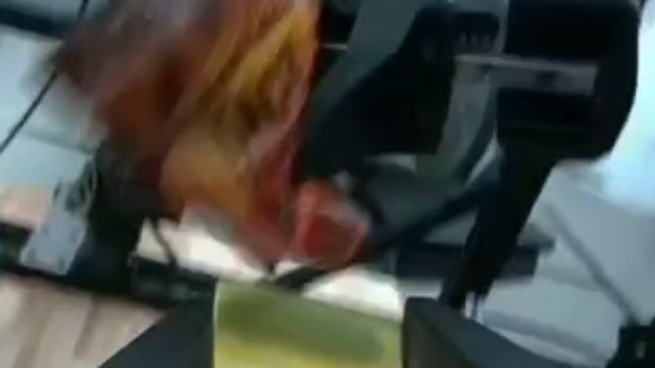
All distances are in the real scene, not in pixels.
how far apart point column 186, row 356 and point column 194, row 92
7.6 centimeters
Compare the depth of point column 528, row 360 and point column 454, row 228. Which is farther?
point column 454, row 228
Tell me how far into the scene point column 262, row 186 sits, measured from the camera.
16.6 centimeters
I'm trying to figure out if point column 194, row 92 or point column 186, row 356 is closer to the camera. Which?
point column 186, row 356
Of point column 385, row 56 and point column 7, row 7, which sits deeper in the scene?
point column 7, row 7
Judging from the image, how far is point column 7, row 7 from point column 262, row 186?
104.7 centimeters
